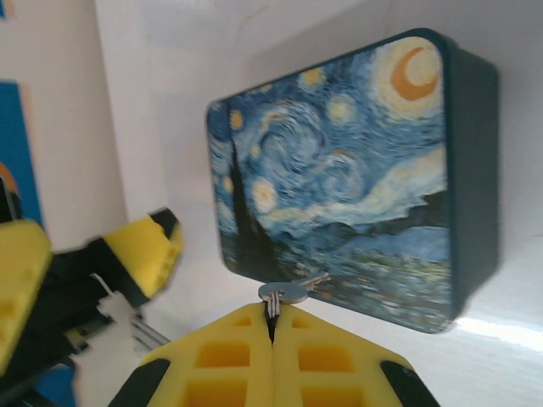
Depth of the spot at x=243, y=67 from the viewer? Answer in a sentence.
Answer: The depth of the spot at x=243, y=67 is 324mm.
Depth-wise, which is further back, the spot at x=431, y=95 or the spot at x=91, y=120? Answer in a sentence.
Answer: Depth comparison of the spot at x=431, y=95 and the spot at x=91, y=120: the farther is the spot at x=91, y=120.
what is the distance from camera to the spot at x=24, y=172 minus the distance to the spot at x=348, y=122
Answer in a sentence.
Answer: The depth offset of the spot at x=24, y=172 relative to the spot at x=348, y=122 is 435mm.
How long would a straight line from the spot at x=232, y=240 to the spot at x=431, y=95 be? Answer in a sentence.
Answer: The straight-line distance between the spot at x=232, y=240 and the spot at x=431, y=95 is 166mm.
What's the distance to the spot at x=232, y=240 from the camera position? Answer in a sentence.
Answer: Along the camera's viewing axis, the spot at x=232, y=240 is 249mm out.
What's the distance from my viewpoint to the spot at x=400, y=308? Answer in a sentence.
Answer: The distance between the lens and the spot at x=400, y=308 is 153mm.
